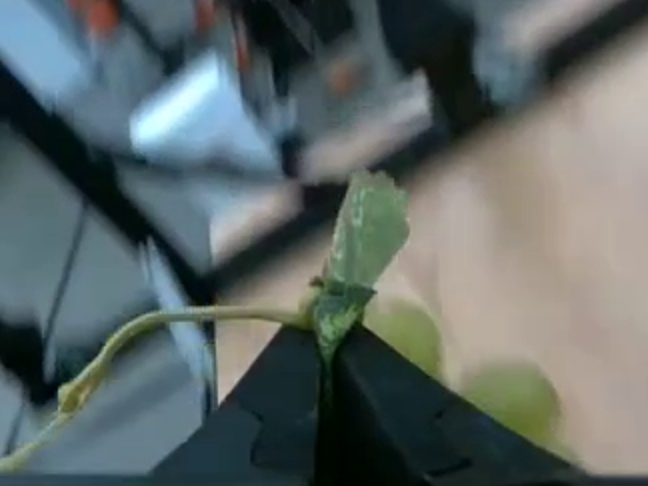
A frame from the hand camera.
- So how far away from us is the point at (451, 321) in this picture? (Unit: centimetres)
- Approx. 53.4 cm
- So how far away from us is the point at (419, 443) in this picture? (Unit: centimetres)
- Approx. 6.5 cm
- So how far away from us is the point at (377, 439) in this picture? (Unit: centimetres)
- Approx. 7.2 cm
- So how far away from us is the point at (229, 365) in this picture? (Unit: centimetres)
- Approx. 65.6 cm
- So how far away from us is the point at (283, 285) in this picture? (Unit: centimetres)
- Approx. 69.6 cm
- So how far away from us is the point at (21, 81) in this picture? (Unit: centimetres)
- Approx. 57.9 cm
